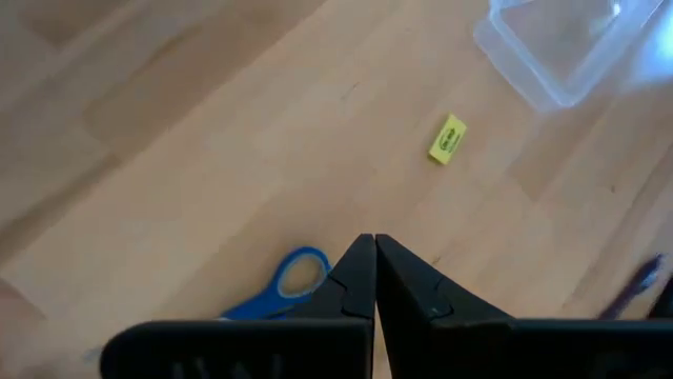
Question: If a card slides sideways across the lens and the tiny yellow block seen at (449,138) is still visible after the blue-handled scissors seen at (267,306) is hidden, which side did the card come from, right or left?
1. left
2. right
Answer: 1

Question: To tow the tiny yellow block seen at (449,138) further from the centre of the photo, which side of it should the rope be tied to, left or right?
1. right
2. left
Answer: 1

